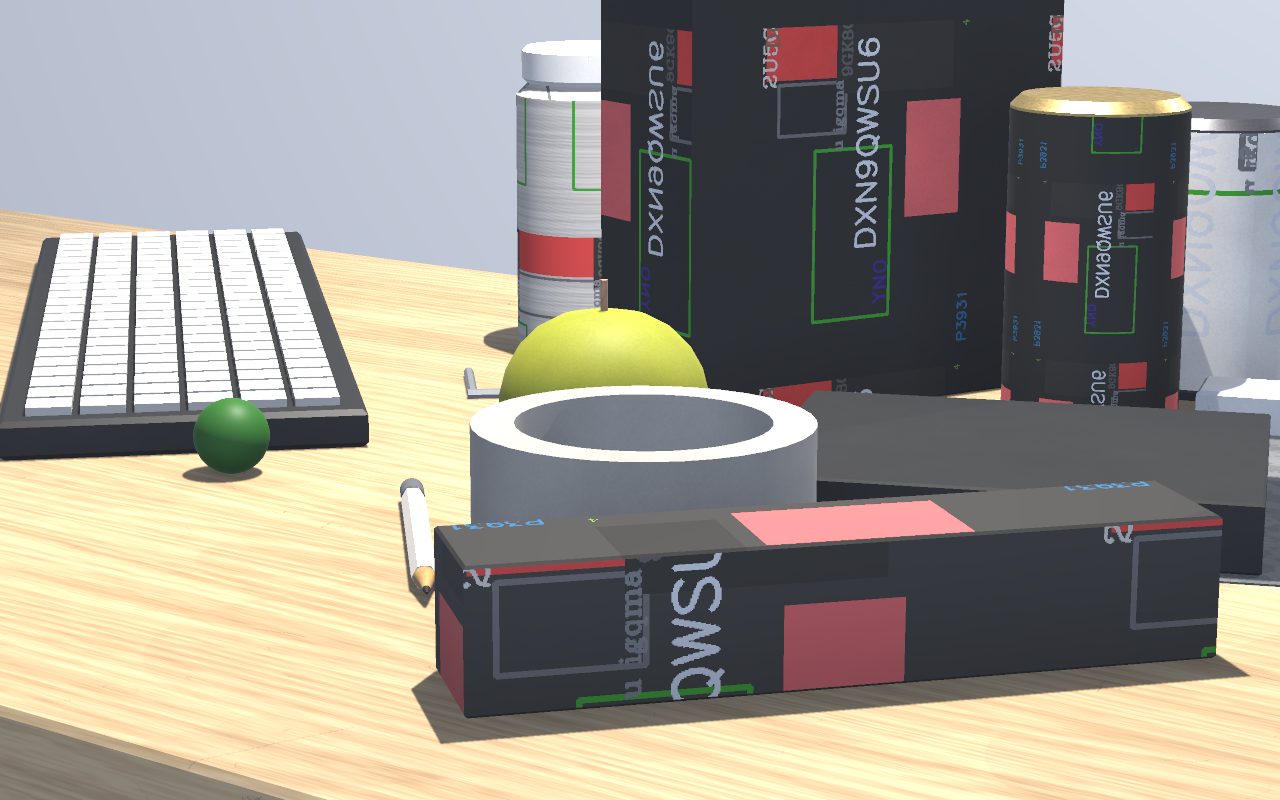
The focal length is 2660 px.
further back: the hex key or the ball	the hex key
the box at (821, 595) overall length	21 cm
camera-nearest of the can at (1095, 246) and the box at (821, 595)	the box
